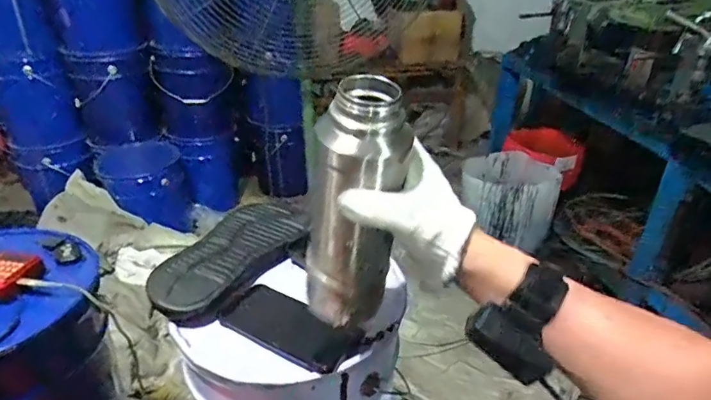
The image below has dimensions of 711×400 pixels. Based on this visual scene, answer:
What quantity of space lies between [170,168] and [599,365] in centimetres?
180.9

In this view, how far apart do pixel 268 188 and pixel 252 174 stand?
118mm

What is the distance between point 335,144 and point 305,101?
4.036 ft

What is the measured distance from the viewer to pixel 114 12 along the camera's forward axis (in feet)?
5.668

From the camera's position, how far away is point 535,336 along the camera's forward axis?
1.316 feet

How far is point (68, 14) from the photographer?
1.699m

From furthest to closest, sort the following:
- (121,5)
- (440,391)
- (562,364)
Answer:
(121,5) > (440,391) > (562,364)

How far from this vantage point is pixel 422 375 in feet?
4.448

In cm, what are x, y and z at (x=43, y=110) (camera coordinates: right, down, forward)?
(-113.7, -32.6, 181.3)

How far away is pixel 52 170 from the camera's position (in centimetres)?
190.3

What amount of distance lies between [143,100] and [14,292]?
1435 mm

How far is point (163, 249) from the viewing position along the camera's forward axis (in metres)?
1.456

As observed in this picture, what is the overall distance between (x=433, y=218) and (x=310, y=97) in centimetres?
121.1

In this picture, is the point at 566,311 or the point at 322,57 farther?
the point at 322,57

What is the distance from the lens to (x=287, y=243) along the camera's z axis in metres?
0.672

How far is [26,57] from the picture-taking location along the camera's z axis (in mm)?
1739

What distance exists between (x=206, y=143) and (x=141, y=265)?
0.756m

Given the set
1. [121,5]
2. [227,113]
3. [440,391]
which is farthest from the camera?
[227,113]

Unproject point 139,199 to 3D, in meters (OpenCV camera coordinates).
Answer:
(-0.830, -0.004, 1.909)

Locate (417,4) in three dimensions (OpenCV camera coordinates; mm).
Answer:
(281, -880, 2234)

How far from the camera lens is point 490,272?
0.413m

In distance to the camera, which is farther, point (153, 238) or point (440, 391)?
point (153, 238)

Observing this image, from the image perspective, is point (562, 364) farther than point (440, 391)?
No
